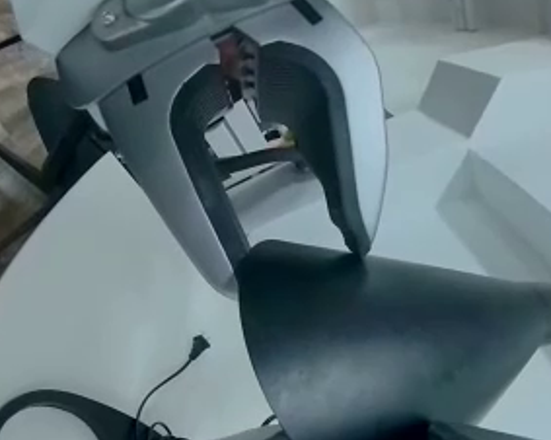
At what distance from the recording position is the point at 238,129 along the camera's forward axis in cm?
136.1

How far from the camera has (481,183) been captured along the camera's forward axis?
0.777m

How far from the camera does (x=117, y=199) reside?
0.500m

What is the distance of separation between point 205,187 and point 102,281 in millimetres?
352

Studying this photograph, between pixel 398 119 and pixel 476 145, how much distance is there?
14.95 inches

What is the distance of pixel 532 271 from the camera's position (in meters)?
0.536

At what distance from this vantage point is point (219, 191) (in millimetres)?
124

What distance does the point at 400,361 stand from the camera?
9.4cm

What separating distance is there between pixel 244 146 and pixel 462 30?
2780 mm

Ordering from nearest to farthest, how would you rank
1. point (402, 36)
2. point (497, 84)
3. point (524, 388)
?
point (524, 388), point (497, 84), point (402, 36)

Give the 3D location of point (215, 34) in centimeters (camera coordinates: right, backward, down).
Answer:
(-2.6, -11.2, -7.1)

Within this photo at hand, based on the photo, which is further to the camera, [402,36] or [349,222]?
[402,36]

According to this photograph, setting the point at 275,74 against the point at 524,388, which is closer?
the point at 275,74

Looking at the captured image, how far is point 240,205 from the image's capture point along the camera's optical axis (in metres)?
1.092

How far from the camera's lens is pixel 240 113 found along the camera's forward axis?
1.337 metres

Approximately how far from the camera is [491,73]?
714 millimetres

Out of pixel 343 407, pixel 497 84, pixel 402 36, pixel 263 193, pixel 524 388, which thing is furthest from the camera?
pixel 402 36

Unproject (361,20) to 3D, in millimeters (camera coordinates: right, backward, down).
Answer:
(1437, -5422, -4078)

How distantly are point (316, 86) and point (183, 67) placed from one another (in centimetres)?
5.1

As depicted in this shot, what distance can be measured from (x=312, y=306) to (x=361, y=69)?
0.096 meters

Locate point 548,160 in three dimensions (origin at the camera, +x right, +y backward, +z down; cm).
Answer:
(70.7, -58.1, -20.3)

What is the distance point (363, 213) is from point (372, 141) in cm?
3.1

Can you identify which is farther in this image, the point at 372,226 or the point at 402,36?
the point at 402,36
